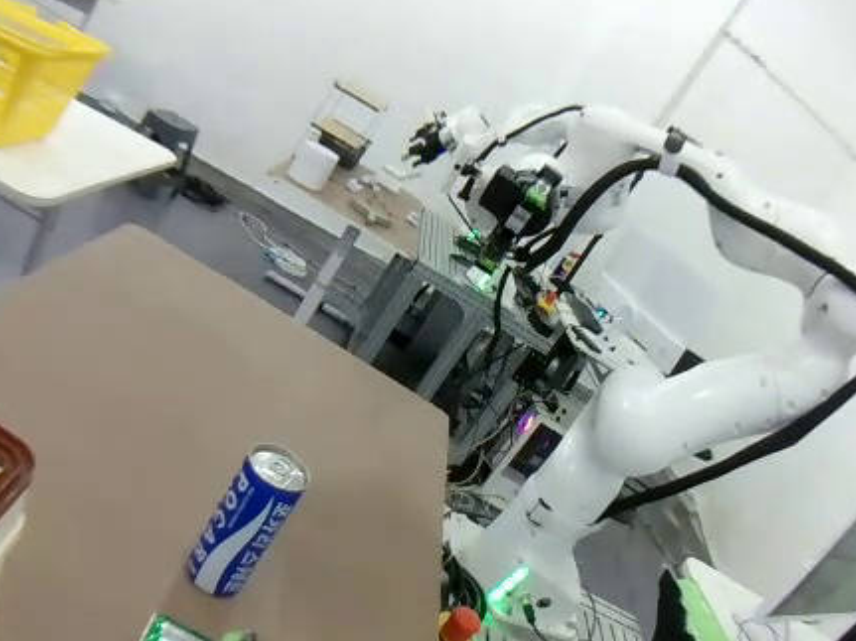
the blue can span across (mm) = 48
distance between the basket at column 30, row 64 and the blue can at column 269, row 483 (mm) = 828
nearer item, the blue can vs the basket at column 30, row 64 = blue can
